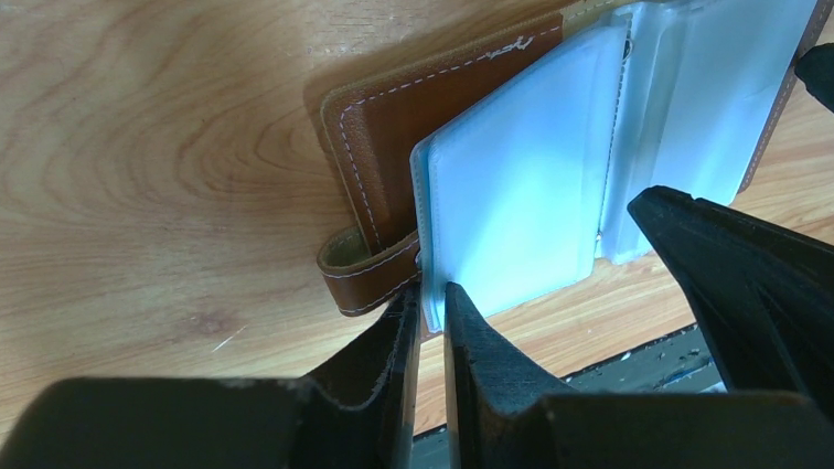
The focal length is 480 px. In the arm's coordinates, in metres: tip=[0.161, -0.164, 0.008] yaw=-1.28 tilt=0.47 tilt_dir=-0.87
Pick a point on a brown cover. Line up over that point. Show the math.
Brown cover: at (386, 110)
Going straight down, the gripper lands at: (423, 278)
Error right in the picture ≈ -0.012 m
Error up in the picture ≈ 0.062 m
Picture right, in the arm's axes = (cos(yaw), sin(yaw)) = (cos(-1.28), sin(-1.28)) = (0.287, -0.958)
Picture up, in the arm's axes = (-sin(yaw), cos(yaw)) = (0.958, 0.287)
Move = error right × picture right + error up × picture up = -0.012 × (0.287, -0.958) + 0.062 × (0.958, 0.287) = (0.056, 0.029) m
Goal = tip + move = (0.161, -0.164) + (0.056, 0.029) = (0.217, -0.135) m
Distance to move = √(0.056² + 0.029²) = 0.063 m
Already lined up (within 0.02 m)? 0.063 ≥ 0.02, so no
